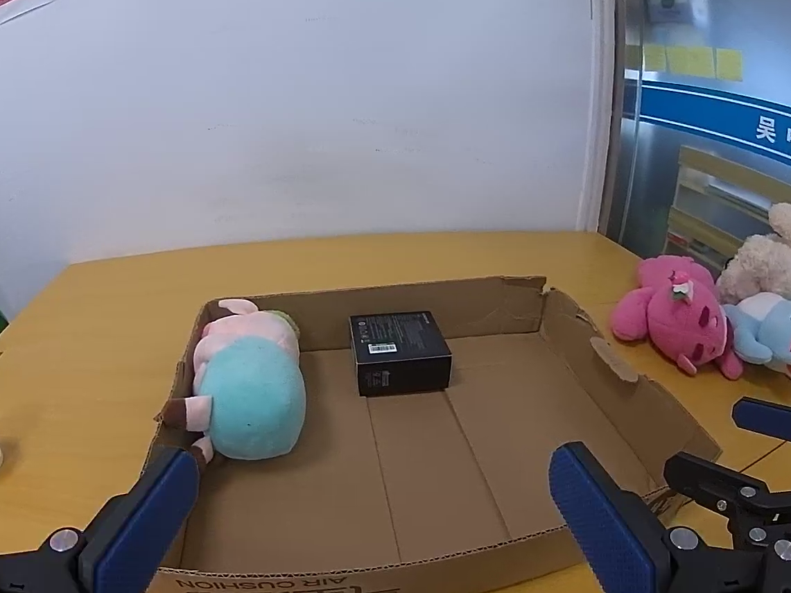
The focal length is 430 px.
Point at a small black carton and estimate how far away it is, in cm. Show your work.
Pixel: (401, 353)
Edges: (354, 357), (449, 349)
Span in the image = √((449 − 354)² + (357 − 349)²) = 95 px
Actual span ≈ 10.0 cm
Distance = focal length × actual span / span in the image = 430 × 10.0 / 95 = 45.3 cm
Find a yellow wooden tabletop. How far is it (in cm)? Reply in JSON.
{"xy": [95, 341], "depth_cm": 54.0}
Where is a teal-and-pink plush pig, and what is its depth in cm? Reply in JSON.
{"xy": [251, 390], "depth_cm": 32.0}
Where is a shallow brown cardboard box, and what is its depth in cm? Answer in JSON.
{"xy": [615, 397], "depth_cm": 39.7}
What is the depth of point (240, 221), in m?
0.874
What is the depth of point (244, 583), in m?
0.190
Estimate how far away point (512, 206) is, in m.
0.977
